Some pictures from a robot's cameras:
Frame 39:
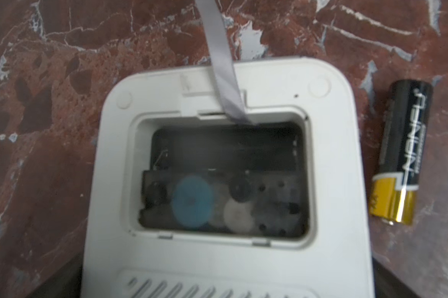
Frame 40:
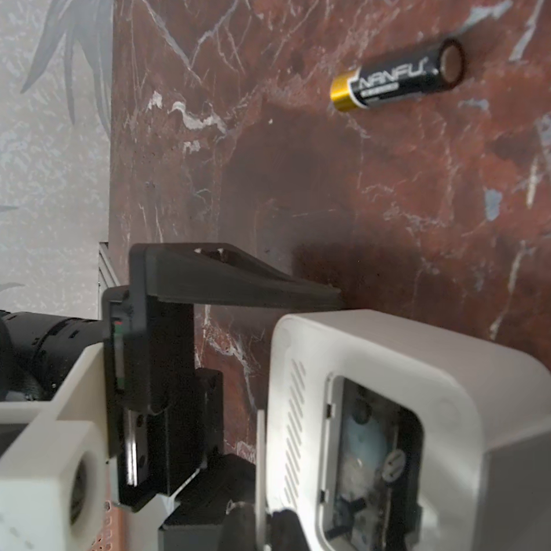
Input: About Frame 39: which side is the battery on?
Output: right
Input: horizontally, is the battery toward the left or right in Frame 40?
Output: right
